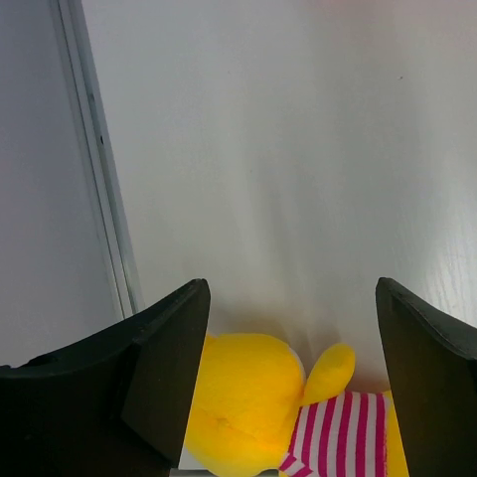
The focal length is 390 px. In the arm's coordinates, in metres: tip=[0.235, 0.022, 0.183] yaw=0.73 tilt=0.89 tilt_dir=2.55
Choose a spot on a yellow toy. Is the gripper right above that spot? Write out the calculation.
Yellow toy: at (259, 417)
Where the gripper would land: (355, 259)
Gap right in the picture: about -0.052 m
Gap up in the picture: about -0.102 m
Picture right, in the arm's axes = (cos(yaw), sin(yaw)) = (cos(0.73), sin(0.73)) = (0.745, 0.667)
Picture up, in the arm's axes = (-sin(yaw), cos(yaw)) = (-0.667, 0.745)
Move = gap right * picture right + gap up * picture up = -0.052 * (0.745, 0.667) + (-0.102) * (-0.667, 0.745) = (0.029, -0.111) m
Goal = tip + move = (0.235, 0.022) + (0.029, -0.111) = (0.264, -0.089) m
Length of the move = sqrt(0.029^2 + (-0.111)^2) = 0.115 m
Lined up (within 0.02 m)? 0.115 >= 0.02, so no
